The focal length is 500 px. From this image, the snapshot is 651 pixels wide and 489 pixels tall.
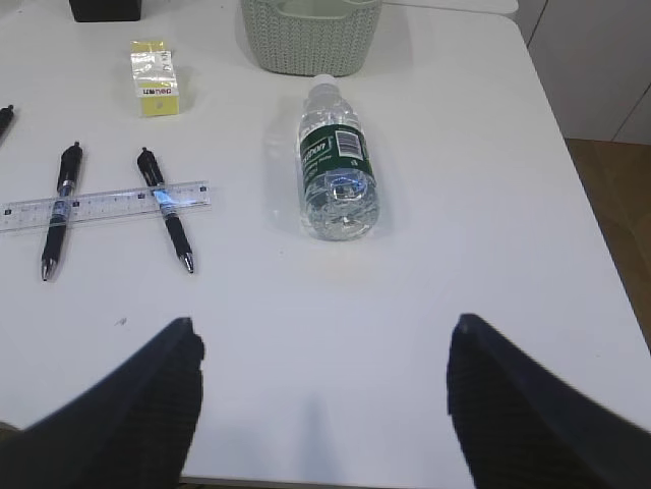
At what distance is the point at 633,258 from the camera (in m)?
1.34

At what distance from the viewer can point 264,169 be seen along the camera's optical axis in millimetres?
464

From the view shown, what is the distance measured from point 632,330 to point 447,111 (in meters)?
0.28

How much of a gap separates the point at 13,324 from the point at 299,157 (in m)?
0.27

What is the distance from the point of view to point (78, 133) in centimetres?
47.1

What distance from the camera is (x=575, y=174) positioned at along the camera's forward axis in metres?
0.49

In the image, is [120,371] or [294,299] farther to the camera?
[294,299]

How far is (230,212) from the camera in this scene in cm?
42.8

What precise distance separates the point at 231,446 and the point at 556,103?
1.49 m

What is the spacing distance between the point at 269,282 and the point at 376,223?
110 millimetres

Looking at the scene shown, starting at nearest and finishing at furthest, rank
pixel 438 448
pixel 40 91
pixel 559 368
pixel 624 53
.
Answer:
pixel 438 448, pixel 559 368, pixel 40 91, pixel 624 53

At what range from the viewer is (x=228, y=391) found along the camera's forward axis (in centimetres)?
33.2

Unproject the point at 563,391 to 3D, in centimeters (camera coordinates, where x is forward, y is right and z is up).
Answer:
(8.4, 3.9, -2.8)

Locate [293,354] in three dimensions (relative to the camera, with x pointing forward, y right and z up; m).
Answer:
(0.352, -0.024, -0.091)

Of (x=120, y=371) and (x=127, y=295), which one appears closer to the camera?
(x=120, y=371)

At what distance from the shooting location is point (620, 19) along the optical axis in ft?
4.24

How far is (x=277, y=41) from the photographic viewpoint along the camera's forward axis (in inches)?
20.32
